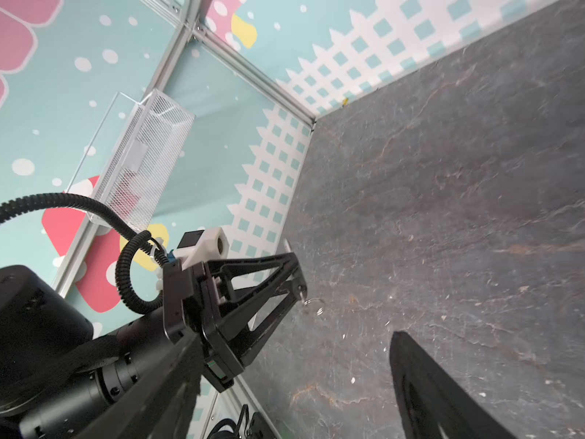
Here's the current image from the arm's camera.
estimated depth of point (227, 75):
69 cm.
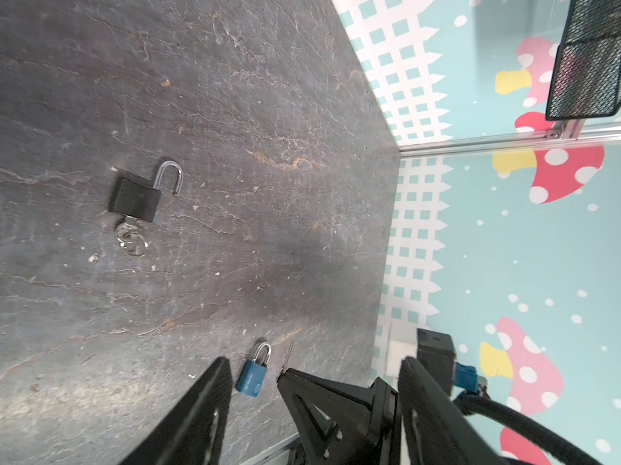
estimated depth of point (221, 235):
30 cm.
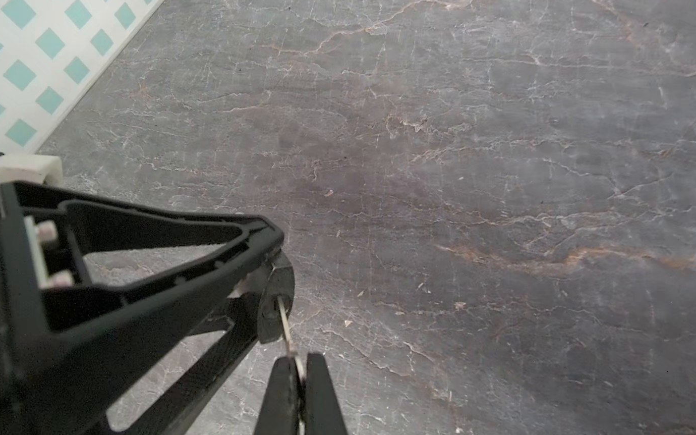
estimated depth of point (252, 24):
43 cm.
